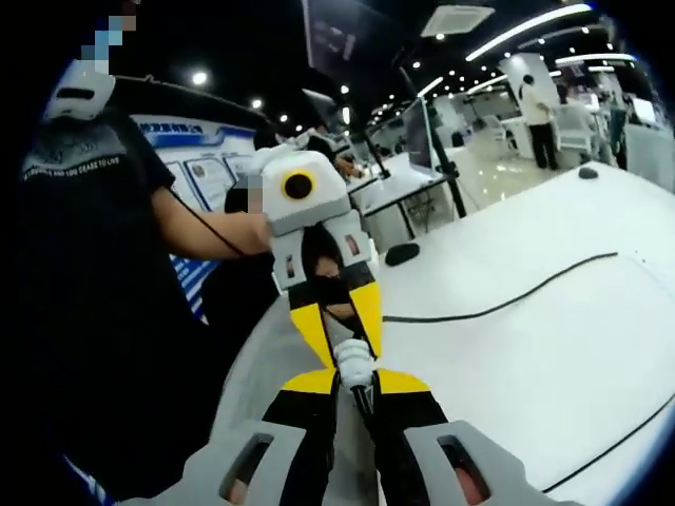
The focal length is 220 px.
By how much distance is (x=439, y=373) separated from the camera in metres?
0.272

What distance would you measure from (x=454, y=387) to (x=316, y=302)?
0.234 metres

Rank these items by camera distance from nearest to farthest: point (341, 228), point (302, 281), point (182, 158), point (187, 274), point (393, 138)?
point (302, 281), point (341, 228), point (187, 274), point (182, 158), point (393, 138)

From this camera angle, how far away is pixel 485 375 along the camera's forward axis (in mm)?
229

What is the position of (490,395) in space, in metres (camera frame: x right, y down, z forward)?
(0.181, 0.169, 0.201)

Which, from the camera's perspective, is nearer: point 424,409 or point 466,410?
point 424,409

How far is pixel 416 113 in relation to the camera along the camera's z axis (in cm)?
56.6

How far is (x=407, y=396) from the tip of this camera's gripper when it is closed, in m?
0.055

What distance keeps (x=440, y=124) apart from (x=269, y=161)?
5.835 m

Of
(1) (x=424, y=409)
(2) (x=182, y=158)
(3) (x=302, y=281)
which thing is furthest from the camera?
(2) (x=182, y=158)

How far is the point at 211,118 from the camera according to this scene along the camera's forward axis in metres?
1.980

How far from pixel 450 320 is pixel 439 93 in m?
6.303

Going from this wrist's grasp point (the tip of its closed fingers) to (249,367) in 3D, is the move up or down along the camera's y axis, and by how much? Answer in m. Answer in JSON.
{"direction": "down", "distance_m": 0.080}

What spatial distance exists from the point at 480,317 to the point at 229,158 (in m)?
2.791

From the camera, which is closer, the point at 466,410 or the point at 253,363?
the point at 466,410

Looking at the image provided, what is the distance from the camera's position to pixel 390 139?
468.8 centimetres

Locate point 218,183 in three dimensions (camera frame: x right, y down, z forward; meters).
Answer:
(-1.311, -0.798, 1.909)

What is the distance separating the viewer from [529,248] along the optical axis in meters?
0.367

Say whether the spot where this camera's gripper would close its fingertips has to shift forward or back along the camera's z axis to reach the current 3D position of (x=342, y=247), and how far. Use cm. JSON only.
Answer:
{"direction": "forward", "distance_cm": 5.5}

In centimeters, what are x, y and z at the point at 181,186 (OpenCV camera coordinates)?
(-141.4, -65.0, 144.2)

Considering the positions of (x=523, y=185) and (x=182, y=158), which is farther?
(x=523, y=185)

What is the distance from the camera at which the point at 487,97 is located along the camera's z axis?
357.4cm

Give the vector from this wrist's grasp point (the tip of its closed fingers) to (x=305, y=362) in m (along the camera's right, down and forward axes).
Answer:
(-0.071, 0.097, 0.200)

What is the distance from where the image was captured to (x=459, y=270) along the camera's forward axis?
17.37 inches

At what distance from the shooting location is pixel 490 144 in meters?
3.665

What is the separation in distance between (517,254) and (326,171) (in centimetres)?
43.5

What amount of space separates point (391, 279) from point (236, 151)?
9.065 ft
